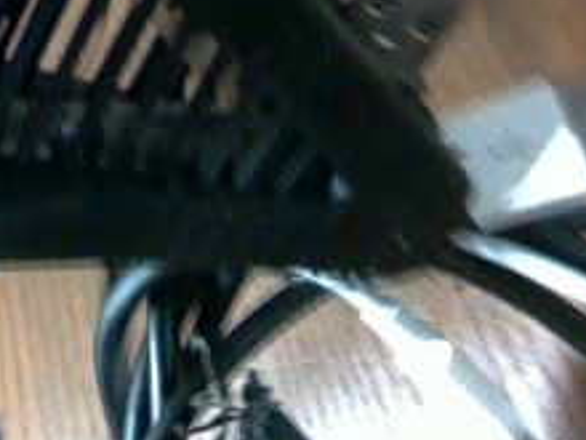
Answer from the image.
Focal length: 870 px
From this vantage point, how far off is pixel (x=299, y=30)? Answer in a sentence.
The picture puts pixel (x=299, y=30) at a depth of 0.097m.
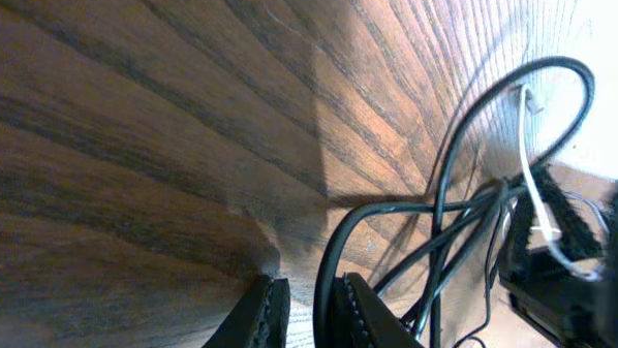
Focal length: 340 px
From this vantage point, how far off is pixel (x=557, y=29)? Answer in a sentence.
The picture puts pixel (x=557, y=29) at a depth of 0.227m.
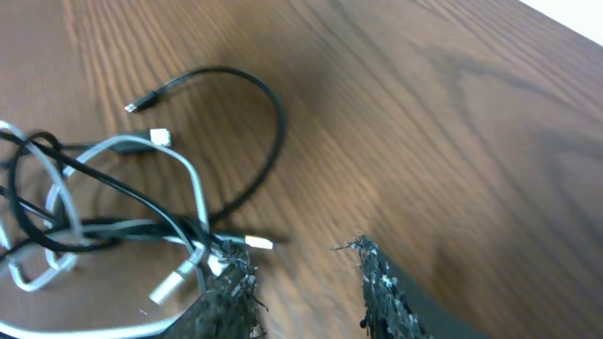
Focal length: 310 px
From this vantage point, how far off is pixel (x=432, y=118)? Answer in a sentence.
The picture puts pixel (x=432, y=118) at a depth of 0.210m.
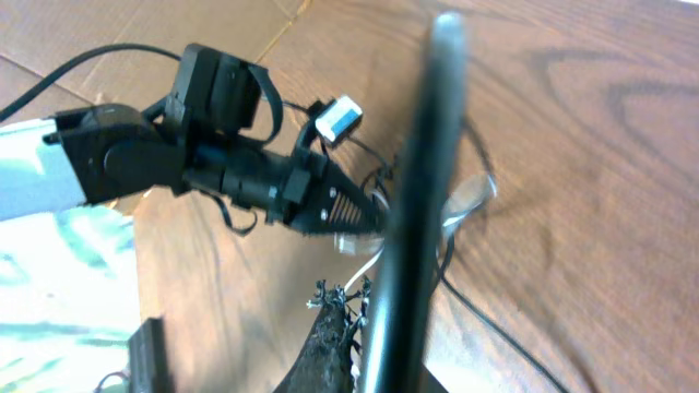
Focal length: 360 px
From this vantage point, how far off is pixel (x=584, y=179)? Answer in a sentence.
The picture puts pixel (x=584, y=179) at a depth of 0.301m.
